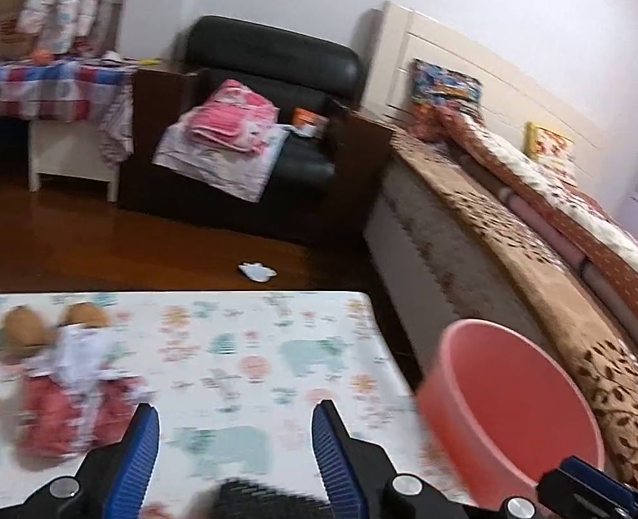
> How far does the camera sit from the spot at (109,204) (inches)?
53.7
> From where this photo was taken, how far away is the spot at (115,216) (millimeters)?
1311
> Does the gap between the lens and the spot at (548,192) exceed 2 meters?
nope
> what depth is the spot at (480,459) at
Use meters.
0.252
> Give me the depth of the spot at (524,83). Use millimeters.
1849
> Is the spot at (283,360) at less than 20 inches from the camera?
yep
